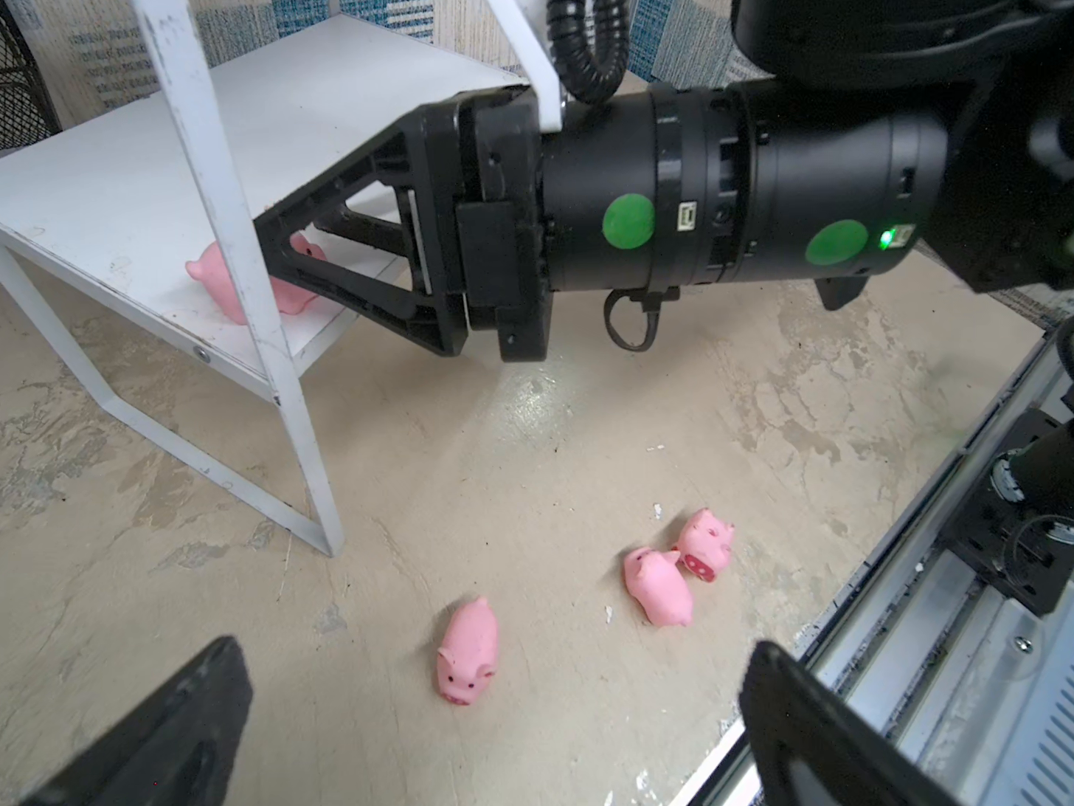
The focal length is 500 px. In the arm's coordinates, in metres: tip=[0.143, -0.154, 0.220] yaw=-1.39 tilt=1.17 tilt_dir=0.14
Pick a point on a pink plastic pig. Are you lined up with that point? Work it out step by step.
Pink plastic pig: pixel (467, 658)
Where the gripper would land if it went straight down: (453, 774)
Offset right in the picture ≈ 0.003 m
Offset up in the picture ≈ 0.045 m
Picture right, in the arm's axes = (cos(yaw), sin(yaw)) = (cos(-1.39), sin(-1.39)) = (0.180, -0.984)
Picture up, in the arm's axes = (-sin(yaw), cos(yaw)) = (0.984, 0.180)
Move = offset right × picture right + offset up × picture up = 0.003 × (0.180, -0.984) + 0.045 × (0.984, 0.180) = (0.045, 0.005) m
New position = tip + move = (0.143, -0.154) + (0.045, 0.005) = (0.188, -0.149) m
Length of the move = √(0.045² + 0.005²) = 0.045 m
Lined up (within 0.02 m)? 0.045 ≥ 0.02, so no
